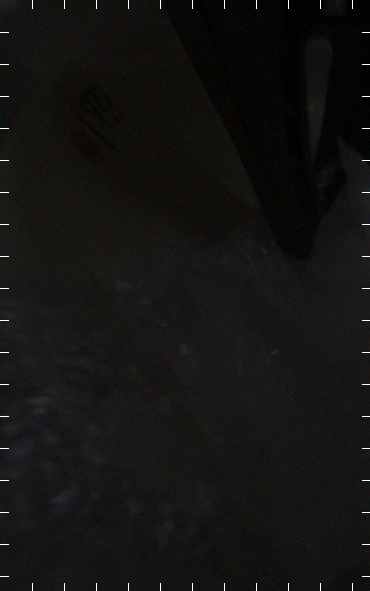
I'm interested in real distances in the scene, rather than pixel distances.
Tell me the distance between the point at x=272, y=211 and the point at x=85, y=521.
81 millimetres
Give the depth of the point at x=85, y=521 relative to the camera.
120 millimetres
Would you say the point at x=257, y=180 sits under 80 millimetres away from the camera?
Nope
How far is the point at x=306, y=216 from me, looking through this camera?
126 millimetres
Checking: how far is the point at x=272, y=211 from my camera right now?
128 millimetres
